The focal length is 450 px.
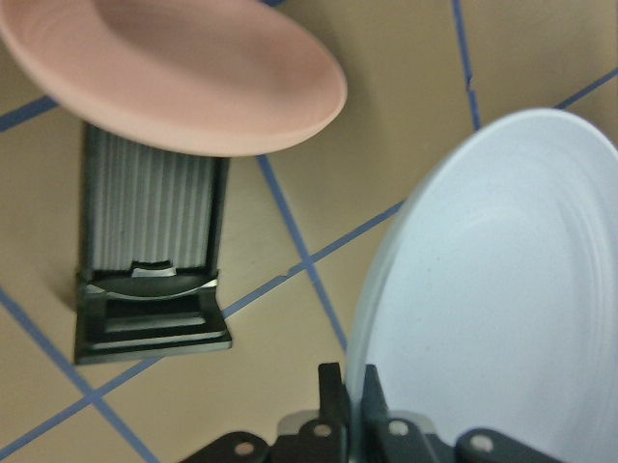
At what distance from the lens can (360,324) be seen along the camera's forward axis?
0.16 m

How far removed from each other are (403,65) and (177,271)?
0.29m

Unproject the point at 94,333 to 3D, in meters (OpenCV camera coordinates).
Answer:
(-0.161, 0.074, 0.332)

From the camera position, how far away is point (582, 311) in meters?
0.24

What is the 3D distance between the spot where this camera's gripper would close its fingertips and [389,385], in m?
0.06

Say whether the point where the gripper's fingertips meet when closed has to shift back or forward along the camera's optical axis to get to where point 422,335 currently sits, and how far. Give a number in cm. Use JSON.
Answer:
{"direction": "forward", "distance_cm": 5.7}

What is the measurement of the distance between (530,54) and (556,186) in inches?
15.04

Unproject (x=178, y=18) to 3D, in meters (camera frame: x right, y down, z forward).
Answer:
(-0.098, -0.158, 0.329)

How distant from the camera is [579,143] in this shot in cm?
19.8

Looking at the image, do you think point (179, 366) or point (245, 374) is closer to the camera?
point (179, 366)

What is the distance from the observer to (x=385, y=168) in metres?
0.48

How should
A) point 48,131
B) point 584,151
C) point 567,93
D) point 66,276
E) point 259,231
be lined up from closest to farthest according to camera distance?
point 584,151
point 48,131
point 66,276
point 259,231
point 567,93

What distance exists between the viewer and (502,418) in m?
0.23

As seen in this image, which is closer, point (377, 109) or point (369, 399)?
point (369, 399)

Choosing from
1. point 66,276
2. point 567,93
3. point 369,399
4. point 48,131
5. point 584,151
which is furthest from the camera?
point 567,93

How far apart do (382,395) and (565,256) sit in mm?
146

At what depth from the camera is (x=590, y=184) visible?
8.20 inches

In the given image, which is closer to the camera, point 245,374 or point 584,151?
point 584,151

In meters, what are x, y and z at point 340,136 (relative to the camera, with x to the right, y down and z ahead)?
(0.028, -0.096, 0.441)

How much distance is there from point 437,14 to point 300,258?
11.07 inches

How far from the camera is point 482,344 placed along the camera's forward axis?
22.8 centimetres

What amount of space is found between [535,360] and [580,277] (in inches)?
1.95

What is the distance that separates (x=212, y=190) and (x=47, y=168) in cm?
12.3

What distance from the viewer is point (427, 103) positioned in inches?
18.66

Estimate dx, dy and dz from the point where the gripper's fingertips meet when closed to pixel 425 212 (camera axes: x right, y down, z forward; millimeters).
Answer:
(39, -67, 43)

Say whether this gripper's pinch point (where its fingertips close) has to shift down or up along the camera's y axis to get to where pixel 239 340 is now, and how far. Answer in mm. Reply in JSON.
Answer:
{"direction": "down", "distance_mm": 53}

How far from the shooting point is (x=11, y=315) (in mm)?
359
